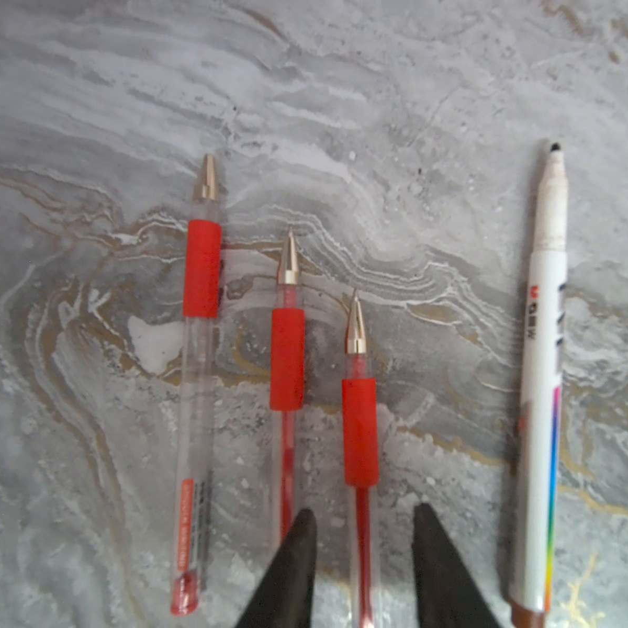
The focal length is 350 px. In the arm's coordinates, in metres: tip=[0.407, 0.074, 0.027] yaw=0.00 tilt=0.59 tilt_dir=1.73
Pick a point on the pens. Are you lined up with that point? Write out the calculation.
Pens: at (288, 369)
Where the gripper would land: (364, 507)
Error right in the picture ≈ -0.023 m
Error up in the picture ≈ 0.039 m
Picture right, in the arm's axes = (cos(yaw), sin(yaw)) = (cos(0.00), sin(0.00)) = (1.000, 0.000)
Picture up, in the arm's axes = (-sin(yaw), cos(yaw)) = (0.000, 1.000)
Move = error right × picture right + error up × picture up = -0.023 × (1.000, 0.000) + 0.039 × (0.000, 1.000) = (-0.023, 0.039) m
Target = tip + move = (0.407, 0.074) + (-0.023, 0.039) = (0.384, 0.113) m
Distance to move = √((-0.023)² + 0.039²) = 0.045 m
Lined up (within 0.02 m)? 0.045 ≥ 0.02, so no
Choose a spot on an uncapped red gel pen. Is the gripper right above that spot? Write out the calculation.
Uncapped red gel pen: at (361, 429)
Where the gripper would land: (364, 507)
Error right in the picture ≈ 0.000 m
Error up in the picture ≈ 0.023 m
Picture right, in the arm's axes = (cos(yaw), sin(yaw)) = (cos(0.00), sin(0.00)) = (1.000, 0.000)
Picture up, in the arm's axes = (-sin(yaw), cos(yaw)) = (0.000, 1.000)
Move = error right × picture right + error up × picture up = 0.000 × (1.000, 0.000) + 0.023 × (0.000, 1.000) = (0.000, 0.023) m
Target = tip + move = (0.407, 0.074) + (0.000, 0.023) = (0.407, 0.097) m
Distance to move = √(0.000² + 0.023²) = 0.023 m
Lined up (within 0.02 m)? 0.023 ≥ 0.02, so no
